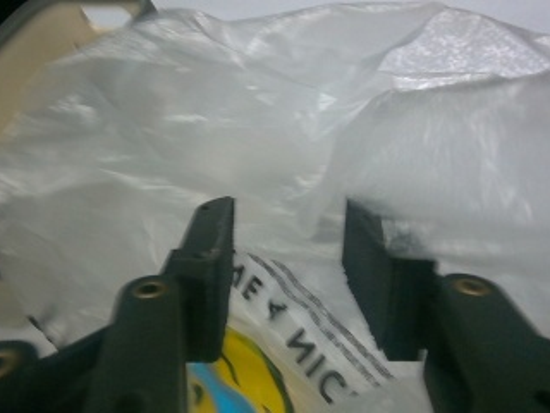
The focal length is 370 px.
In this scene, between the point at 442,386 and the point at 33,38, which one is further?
the point at 33,38

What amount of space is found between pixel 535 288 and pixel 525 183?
0.052 metres

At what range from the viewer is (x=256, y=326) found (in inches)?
7.93

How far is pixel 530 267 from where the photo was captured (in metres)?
0.175

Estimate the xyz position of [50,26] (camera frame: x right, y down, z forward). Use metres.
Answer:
(-0.225, -0.180, 0.361)

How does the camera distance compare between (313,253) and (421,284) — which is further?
(313,253)

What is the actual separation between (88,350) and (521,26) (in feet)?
0.975

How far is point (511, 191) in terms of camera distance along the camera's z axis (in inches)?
7.42

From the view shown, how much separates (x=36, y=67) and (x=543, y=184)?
1.427 feet

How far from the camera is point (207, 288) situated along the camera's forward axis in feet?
0.242

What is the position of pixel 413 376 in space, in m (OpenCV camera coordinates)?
(0.060, 0.074, 0.166)

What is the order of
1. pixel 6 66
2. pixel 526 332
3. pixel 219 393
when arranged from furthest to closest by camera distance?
pixel 6 66 > pixel 219 393 > pixel 526 332

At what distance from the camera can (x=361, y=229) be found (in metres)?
0.094

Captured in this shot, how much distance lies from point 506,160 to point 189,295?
186mm

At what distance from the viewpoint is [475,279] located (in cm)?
7.5

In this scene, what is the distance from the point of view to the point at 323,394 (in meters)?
0.174

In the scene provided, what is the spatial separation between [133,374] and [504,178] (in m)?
0.198

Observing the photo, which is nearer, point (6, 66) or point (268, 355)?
point (268, 355)

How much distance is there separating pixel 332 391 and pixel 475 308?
0.128 metres

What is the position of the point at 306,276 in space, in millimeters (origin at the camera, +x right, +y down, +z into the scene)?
(17, 38, 205)

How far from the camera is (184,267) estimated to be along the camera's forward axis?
7.5 centimetres

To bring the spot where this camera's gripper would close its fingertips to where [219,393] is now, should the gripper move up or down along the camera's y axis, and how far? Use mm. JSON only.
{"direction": "down", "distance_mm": 86}

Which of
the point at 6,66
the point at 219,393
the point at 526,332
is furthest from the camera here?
the point at 6,66

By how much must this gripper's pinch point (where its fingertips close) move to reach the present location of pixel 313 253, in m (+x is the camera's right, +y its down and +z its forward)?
(0.018, 0.020, 0.094)

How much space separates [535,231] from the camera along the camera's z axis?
179 millimetres

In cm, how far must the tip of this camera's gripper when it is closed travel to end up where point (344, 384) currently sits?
10.1

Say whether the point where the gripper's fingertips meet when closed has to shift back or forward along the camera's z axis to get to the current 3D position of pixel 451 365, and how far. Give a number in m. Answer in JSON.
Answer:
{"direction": "back", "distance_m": 0.051}
